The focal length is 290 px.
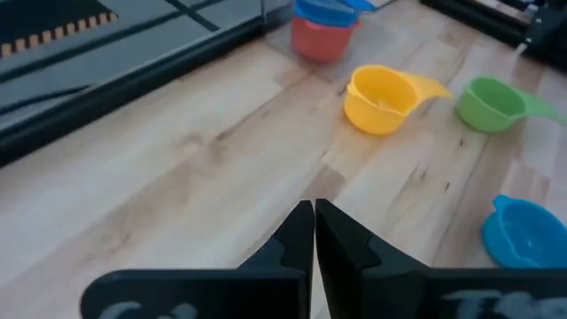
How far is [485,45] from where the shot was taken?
1.643ft

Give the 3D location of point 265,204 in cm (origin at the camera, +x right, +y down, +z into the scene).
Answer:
(-1.9, 3.7, 25.7)

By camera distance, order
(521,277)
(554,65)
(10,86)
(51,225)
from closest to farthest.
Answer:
(521,277) → (51,225) → (10,86) → (554,65)

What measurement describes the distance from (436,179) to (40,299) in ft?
1.154

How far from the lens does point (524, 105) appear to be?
1.120 feet

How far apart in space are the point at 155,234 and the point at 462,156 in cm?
33.2

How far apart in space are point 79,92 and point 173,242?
182 millimetres

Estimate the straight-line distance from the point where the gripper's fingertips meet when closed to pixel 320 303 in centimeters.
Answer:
13.8

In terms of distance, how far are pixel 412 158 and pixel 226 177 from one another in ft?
0.664

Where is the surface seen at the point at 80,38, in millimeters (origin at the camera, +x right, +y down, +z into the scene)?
(-246, -148, 339)

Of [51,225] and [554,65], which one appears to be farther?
[554,65]

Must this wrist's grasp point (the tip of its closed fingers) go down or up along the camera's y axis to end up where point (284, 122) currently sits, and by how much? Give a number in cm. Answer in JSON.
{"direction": "up", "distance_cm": 6.3}

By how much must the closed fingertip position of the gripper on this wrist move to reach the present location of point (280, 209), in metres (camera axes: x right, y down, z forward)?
(-0.015, 0.023, 0.147)

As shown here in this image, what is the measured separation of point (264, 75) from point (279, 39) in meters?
0.081

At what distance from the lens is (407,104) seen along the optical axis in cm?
31.6

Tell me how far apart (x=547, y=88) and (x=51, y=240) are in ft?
2.164

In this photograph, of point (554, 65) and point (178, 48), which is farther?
point (554, 65)

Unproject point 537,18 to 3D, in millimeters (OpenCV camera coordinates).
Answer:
(470, -270, 532)

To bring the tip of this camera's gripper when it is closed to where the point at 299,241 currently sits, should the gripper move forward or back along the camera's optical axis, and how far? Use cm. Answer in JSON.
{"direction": "back", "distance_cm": 3.9}

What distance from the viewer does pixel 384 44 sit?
448mm

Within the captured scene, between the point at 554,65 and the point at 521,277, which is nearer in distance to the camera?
the point at 521,277

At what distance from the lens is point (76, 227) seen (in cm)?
22.0

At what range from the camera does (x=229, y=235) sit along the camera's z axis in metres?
0.236

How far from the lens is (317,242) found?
92 millimetres

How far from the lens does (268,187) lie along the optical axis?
26.7 centimetres

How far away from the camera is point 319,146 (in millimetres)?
306

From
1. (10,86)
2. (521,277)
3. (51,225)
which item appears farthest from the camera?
(10,86)
